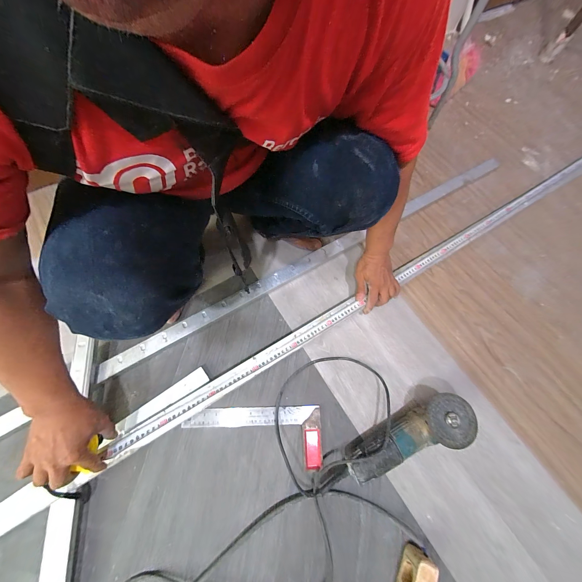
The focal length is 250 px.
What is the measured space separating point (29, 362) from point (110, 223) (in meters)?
0.240

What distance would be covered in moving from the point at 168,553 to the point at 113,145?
678mm

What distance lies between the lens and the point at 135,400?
1.836 feet

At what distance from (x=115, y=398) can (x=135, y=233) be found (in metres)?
0.476

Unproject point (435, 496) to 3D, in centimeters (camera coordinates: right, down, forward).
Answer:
(31.0, 43.9, 52.6)

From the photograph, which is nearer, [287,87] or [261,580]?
[287,87]

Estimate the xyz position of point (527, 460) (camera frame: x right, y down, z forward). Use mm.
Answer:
(539, 386, 561)

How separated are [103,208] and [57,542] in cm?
60.6

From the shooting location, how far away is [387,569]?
1.576 ft

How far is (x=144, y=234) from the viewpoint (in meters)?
0.284

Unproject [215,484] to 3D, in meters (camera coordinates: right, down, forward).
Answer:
(-0.156, 0.403, 0.512)

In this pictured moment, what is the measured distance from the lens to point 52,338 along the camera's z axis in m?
0.363

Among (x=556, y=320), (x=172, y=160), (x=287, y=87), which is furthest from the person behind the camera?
(x=556, y=320)

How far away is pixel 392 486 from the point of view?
0.529 metres

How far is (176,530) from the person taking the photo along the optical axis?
0.480 meters

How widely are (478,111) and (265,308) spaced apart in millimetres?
1305

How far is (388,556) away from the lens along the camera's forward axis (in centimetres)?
48.7

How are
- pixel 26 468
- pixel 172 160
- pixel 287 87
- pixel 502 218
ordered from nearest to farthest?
pixel 287 87 → pixel 172 160 → pixel 26 468 → pixel 502 218

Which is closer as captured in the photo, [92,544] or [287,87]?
[287,87]

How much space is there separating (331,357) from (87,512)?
0.587 meters

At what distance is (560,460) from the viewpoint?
1.864ft

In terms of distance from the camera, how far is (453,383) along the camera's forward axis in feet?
2.007

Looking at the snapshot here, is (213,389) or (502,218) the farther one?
(502,218)
